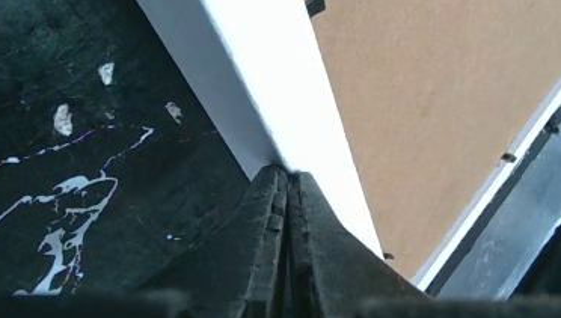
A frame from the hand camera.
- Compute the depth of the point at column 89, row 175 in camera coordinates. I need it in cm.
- 13.4 cm
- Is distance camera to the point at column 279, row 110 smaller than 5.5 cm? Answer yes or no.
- No
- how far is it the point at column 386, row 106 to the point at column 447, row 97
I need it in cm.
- 4.2 cm
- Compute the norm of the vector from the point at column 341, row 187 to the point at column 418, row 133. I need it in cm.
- 5.6 cm
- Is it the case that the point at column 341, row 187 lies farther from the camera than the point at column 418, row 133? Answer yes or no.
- No
